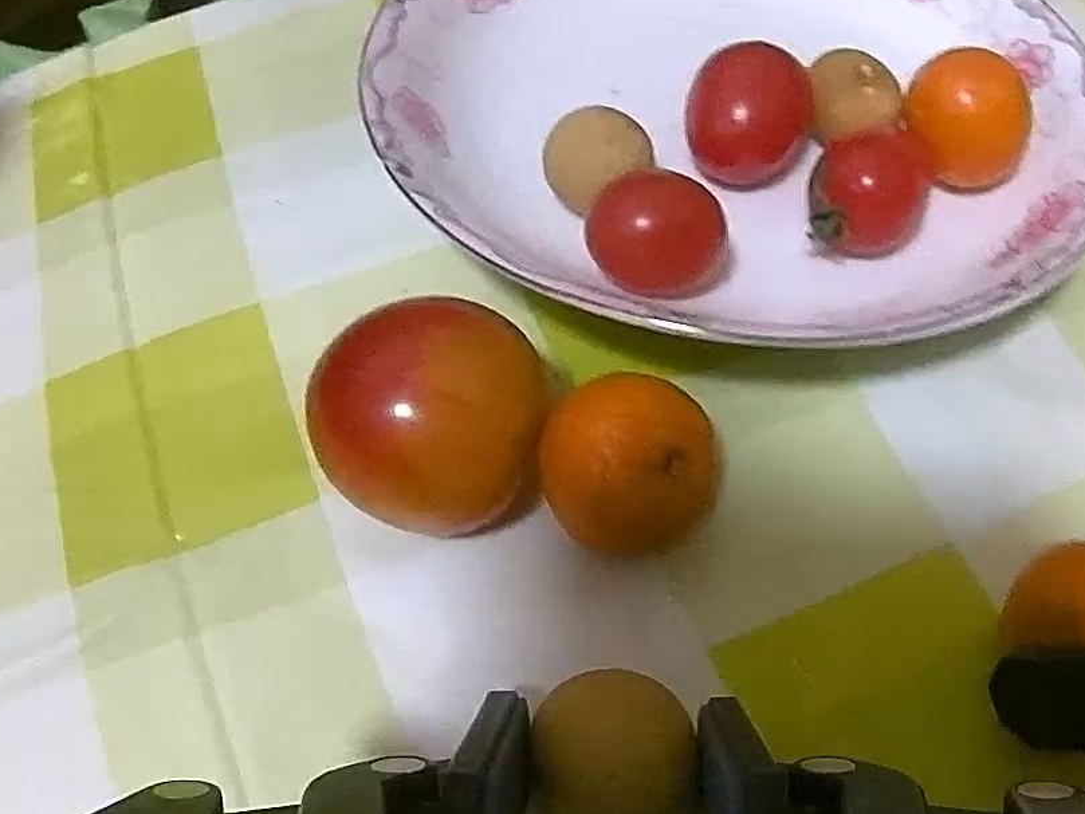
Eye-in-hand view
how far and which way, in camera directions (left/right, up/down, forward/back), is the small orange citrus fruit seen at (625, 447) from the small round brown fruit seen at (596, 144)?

0.01 m to the right / 0.07 m down / 0.03 m back

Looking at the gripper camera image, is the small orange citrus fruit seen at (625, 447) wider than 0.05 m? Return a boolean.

false

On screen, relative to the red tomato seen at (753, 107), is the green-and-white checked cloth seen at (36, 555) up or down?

down

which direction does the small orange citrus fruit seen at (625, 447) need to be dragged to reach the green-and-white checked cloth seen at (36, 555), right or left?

left

